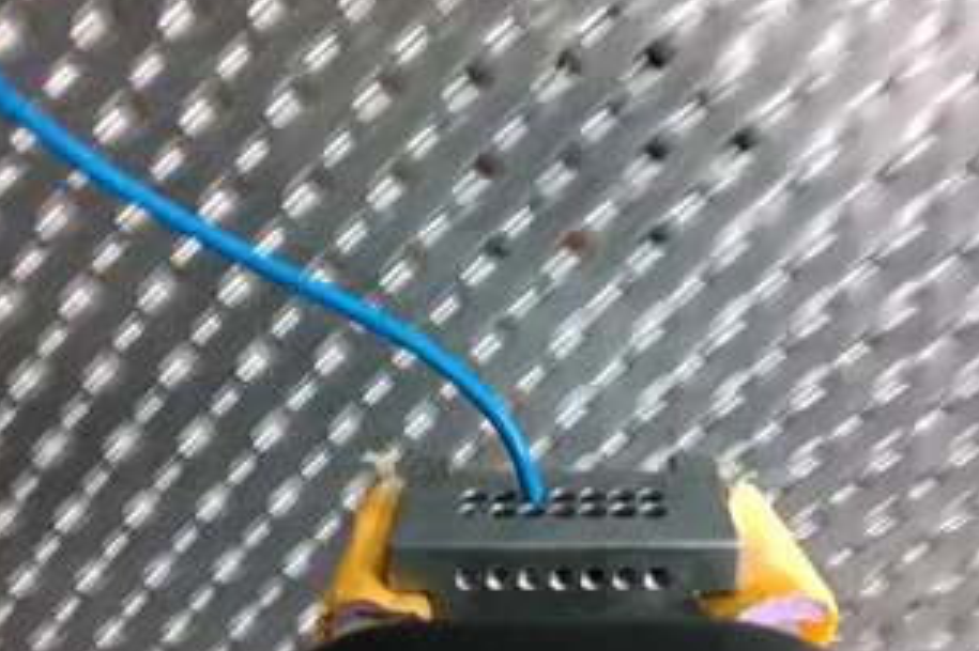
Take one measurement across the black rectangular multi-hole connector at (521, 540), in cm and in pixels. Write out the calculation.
Real span ≈ 4.2 cm
Opposite edges: (389, 542), (736, 537)
Apparent span = √((736 − 389)² + (542 − 537)²) = 347 px
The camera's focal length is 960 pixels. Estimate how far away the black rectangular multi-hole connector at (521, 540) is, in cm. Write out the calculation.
Distance from the camera = focal length × real span / apparent span = 960 × 4.2 / 347 = 11.6 cm
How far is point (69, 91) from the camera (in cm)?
22.0
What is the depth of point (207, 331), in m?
0.244
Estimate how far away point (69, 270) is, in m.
0.238
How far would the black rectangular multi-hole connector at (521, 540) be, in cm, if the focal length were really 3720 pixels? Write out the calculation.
Distance from the camera = focal length × real span / apparent span = 3720 × 4.2 / 347 = 45.0 cm
